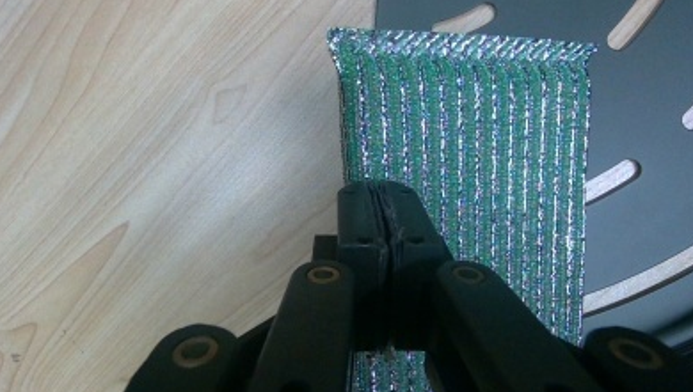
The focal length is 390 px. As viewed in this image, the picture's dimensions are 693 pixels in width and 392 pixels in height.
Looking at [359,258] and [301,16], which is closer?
[359,258]

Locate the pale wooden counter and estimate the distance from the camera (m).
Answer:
(137, 149), 0.175 m

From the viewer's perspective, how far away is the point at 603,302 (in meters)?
0.151

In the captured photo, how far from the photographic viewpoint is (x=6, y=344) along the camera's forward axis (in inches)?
7.38

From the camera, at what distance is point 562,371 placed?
0.051m

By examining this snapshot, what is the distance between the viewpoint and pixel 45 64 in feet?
0.588

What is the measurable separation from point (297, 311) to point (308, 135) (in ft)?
0.365

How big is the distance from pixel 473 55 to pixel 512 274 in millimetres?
71

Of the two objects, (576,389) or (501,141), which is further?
(501,141)

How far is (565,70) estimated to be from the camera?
121 millimetres

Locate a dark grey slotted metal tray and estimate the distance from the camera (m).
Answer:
[645, 103], 0.147 m

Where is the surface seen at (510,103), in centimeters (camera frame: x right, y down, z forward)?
(5.0, -2.8, 11.9)

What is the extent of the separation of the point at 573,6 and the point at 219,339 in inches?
6.66

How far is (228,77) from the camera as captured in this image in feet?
0.552

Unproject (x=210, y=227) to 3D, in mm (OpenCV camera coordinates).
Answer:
(-61, 14, 172)

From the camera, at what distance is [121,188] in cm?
17.6

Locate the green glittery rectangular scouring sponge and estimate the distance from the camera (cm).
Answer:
(485, 167), 12.2 cm

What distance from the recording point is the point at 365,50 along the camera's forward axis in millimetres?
120

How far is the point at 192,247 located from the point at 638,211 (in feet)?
0.603

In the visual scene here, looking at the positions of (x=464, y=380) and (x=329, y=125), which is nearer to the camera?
(x=464, y=380)
